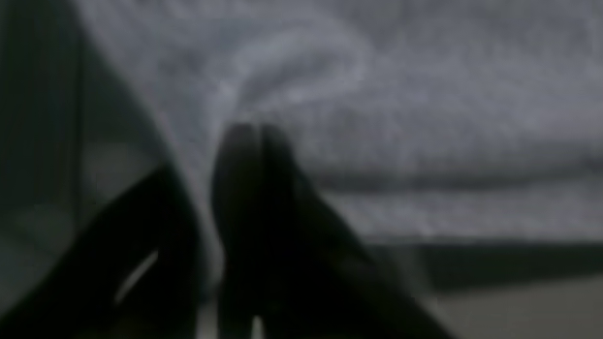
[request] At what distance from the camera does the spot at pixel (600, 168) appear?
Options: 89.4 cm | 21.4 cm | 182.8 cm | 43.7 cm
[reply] 21.4 cm
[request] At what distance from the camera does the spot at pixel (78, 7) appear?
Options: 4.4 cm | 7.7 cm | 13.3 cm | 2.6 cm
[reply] 13.3 cm
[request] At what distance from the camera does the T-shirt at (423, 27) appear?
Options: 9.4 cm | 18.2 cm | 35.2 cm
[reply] 18.2 cm
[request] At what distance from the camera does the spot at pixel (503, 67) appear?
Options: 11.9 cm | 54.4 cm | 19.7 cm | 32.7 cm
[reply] 19.7 cm
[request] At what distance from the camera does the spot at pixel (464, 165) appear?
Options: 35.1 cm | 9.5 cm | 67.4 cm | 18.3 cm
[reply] 18.3 cm
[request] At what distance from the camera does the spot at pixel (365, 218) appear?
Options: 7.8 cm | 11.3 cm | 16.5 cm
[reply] 16.5 cm
